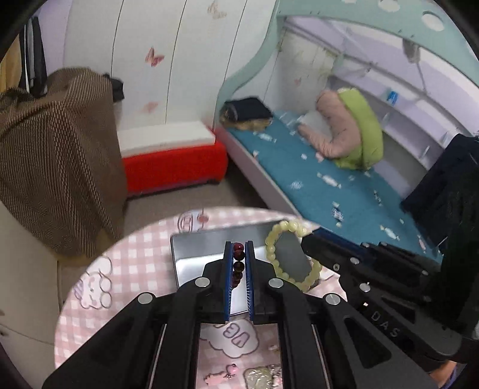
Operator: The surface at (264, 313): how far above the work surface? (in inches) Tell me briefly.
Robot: It's 6 in up.
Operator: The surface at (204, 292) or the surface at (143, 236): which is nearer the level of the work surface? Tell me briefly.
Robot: The surface at (143, 236) is lower.
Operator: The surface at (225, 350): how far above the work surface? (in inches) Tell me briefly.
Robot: It's 0 in up.
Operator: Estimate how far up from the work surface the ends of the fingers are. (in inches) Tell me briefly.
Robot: I'd estimate 5 in.
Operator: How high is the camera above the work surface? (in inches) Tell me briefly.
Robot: The camera is at 9 in.
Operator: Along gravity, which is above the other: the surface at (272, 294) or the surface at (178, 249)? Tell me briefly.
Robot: The surface at (272, 294) is higher.
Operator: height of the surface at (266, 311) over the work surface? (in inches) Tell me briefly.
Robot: Its height is 6 in.
